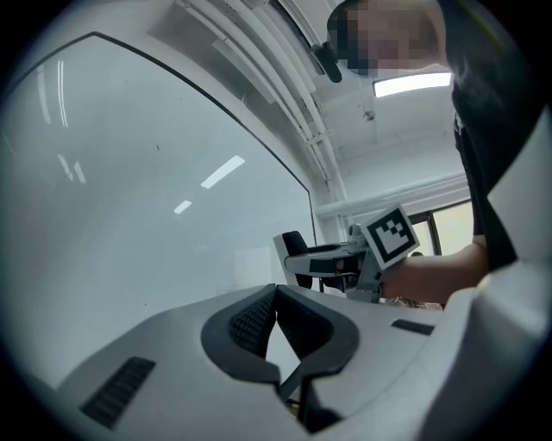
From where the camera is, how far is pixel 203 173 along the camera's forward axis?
0.250 metres

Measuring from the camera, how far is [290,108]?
1195 mm

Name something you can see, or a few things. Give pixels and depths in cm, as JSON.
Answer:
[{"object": "eraser", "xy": [297, 245], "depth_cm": 21.8}]

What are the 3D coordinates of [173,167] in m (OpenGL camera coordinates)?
(-0.190, 0.099, -0.196)

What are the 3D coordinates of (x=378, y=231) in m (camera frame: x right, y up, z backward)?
(0.129, -0.014, -0.140)

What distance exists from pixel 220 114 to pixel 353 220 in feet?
7.722

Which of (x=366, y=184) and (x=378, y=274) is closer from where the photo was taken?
(x=378, y=274)

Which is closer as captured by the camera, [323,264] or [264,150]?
[323,264]

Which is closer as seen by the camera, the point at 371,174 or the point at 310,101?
the point at 310,101

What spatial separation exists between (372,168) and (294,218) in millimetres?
2514

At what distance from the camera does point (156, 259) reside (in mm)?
151

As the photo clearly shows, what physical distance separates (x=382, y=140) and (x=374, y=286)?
10.898ft

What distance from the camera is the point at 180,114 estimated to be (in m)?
0.209

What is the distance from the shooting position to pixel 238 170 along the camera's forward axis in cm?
34.5

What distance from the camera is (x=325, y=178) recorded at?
7.775 ft

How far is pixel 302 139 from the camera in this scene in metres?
2.110

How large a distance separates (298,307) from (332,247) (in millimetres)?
173

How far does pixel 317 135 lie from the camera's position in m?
1.534
